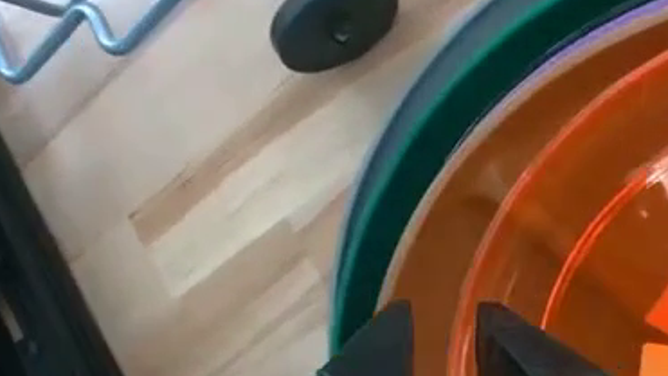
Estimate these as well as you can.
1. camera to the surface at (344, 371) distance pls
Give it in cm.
The range from the camera to the surface at (344, 371) is 7.4 centimeters.
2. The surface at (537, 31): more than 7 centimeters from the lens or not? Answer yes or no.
yes
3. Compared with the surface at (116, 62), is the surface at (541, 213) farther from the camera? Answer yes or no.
no
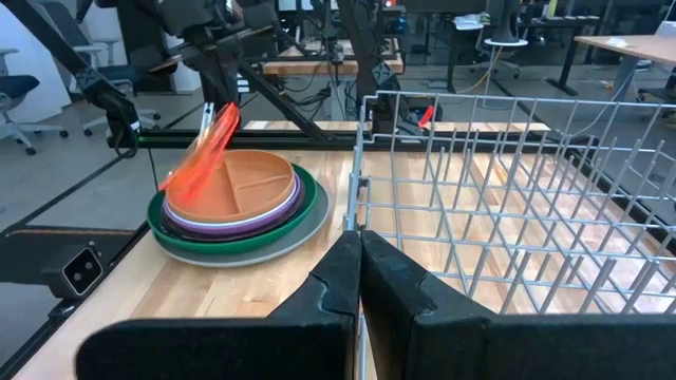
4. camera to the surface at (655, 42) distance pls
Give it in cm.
The range from the camera to the surface at (655, 42) is 284.2 centimeters.
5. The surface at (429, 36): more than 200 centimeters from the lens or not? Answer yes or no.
yes
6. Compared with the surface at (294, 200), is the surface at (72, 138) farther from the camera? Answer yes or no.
yes
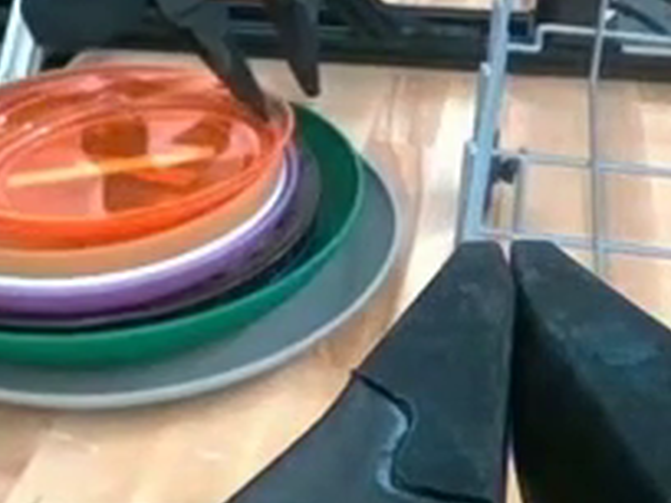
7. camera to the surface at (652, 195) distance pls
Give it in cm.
The range from the camera to the surface at (652, 195) is 60.6 centimeters.
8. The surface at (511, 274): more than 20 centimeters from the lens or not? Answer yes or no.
no
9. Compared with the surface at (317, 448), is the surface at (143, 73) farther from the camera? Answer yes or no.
yes
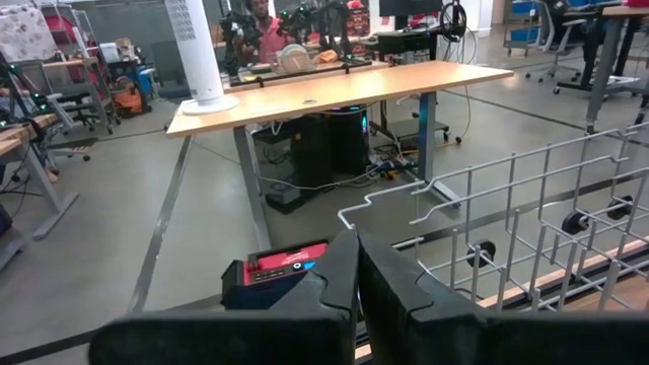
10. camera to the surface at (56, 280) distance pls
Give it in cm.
The range from the camera to the surface at (56, 280) is 182.6 centimeters.
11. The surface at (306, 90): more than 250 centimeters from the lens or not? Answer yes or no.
no
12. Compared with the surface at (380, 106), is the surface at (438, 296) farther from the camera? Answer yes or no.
no
